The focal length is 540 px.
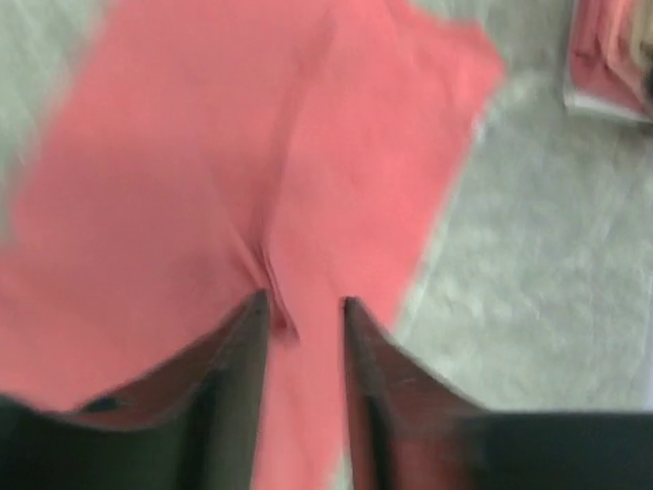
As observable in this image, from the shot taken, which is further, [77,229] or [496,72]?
[496,72]

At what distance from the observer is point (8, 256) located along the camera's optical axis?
0.788ft

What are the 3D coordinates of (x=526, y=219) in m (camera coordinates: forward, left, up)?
(0.463, -0.173, 0.022)

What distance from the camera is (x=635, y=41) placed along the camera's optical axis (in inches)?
15.62

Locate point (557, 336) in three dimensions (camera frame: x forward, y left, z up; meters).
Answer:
(0.522, -0.224, -0.089)

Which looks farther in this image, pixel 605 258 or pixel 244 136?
pixel 605 258

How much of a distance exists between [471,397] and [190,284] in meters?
0.278

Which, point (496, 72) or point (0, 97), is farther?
point (496, 72)

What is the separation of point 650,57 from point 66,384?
1.465 ft

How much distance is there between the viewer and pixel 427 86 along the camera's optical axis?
371 mm

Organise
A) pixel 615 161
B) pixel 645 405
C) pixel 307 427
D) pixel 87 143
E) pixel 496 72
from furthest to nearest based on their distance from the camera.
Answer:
pixel 645 405 → pixel 615 161 → pixel 496 72 → pixel 307 427 → pixel 87 143

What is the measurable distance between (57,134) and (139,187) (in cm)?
4.5

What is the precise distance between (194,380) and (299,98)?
252 mm

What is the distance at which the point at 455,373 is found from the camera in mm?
439

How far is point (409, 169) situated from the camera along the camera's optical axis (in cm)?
37.4

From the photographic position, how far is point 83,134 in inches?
9.84

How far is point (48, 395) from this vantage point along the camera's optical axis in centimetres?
25.9

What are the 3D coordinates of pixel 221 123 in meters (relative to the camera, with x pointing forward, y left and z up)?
(0.288, 0.056, 0.065)

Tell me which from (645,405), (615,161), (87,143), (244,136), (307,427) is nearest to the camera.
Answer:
(87,143)

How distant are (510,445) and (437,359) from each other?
405 millimetres

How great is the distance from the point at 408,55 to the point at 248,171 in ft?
0.460

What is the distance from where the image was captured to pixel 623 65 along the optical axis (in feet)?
1.357

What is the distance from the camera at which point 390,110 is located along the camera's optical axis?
0.356 m
